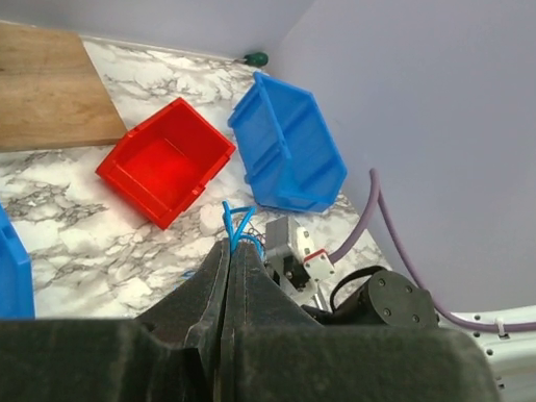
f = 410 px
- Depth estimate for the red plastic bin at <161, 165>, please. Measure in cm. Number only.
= 63.5
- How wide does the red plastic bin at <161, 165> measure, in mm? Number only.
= 122
